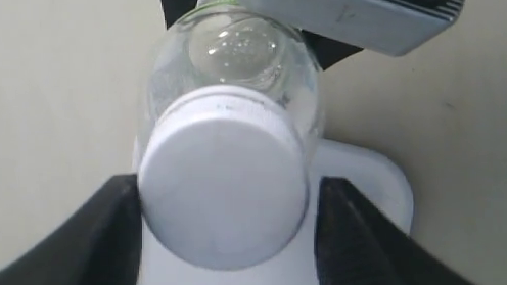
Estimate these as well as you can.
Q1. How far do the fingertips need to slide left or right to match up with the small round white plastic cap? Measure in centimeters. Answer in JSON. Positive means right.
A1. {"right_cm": -0.3}

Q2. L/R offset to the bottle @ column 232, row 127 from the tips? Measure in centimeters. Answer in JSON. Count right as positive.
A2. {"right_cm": -0.1}

